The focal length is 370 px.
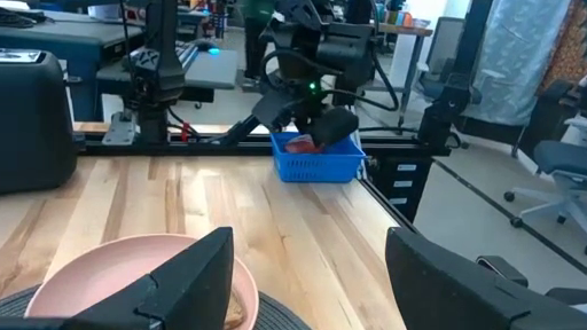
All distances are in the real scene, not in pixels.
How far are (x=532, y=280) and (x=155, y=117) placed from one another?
1.967m

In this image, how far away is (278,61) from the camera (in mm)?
547

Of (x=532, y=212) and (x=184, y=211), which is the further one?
(x=532, y=212)

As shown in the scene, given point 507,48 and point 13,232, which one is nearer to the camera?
point 13,232

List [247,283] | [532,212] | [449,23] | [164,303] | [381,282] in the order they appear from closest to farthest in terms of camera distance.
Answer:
[164,303]
[247,283]
[381,282]
[532,212]
[449,23]

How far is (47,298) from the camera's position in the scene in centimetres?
31.8

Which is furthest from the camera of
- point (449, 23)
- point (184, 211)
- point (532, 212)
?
point (449, 23)

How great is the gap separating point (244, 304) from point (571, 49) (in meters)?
3.650

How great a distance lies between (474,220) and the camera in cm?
234.4

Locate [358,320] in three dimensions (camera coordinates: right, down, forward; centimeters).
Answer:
(6.5, 15.7, 37.3)

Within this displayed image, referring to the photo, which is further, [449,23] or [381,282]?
[449,23]

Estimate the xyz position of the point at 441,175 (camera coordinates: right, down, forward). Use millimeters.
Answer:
(1149, 86, 2933)

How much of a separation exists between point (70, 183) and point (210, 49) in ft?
3.358

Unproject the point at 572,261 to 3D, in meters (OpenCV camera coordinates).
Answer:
(1.511, 0.526, 2.045)

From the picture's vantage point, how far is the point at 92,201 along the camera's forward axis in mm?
515

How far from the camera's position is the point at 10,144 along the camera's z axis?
0.470 meters

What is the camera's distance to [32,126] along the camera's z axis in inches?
18.66

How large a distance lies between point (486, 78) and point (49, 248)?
3923 mm

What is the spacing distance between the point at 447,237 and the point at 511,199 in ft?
2.919

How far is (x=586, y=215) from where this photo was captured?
2311 millimetres

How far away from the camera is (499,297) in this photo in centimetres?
6.6

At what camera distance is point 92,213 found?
19.23 inches

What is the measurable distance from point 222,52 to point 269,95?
38.92 inches
